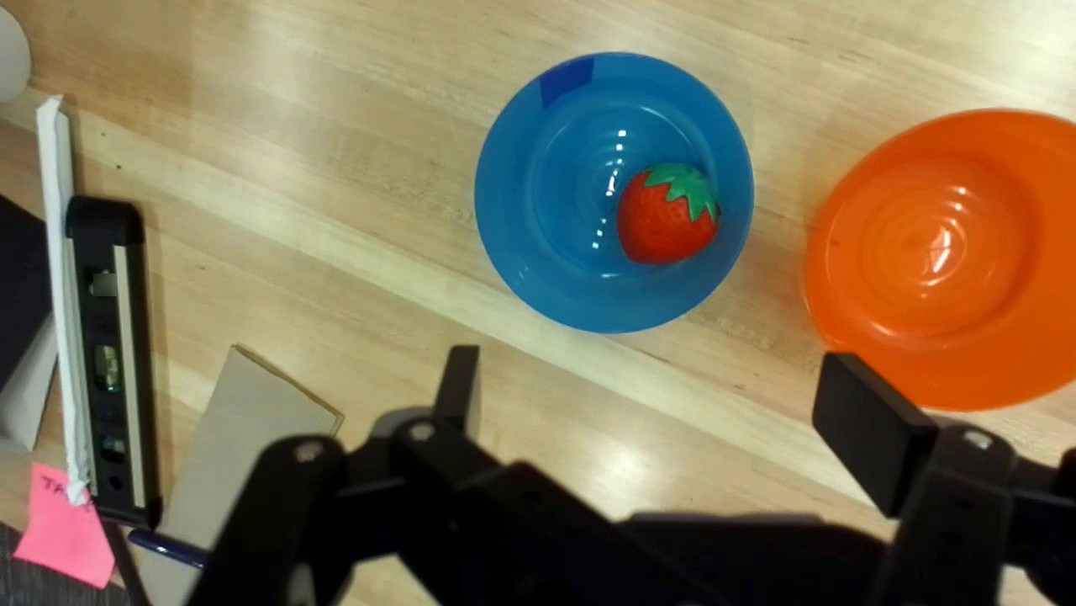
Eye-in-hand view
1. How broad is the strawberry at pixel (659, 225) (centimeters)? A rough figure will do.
4 centimeters.
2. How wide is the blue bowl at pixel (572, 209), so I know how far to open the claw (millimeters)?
130 millimeters.
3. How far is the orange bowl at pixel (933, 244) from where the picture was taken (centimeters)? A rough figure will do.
28 centimeters.
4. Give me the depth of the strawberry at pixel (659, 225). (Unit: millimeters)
266 millimeters.
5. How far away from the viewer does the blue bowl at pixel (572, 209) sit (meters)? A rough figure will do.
0.31 meters.
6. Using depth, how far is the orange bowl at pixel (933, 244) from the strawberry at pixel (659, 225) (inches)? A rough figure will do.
5 inches.
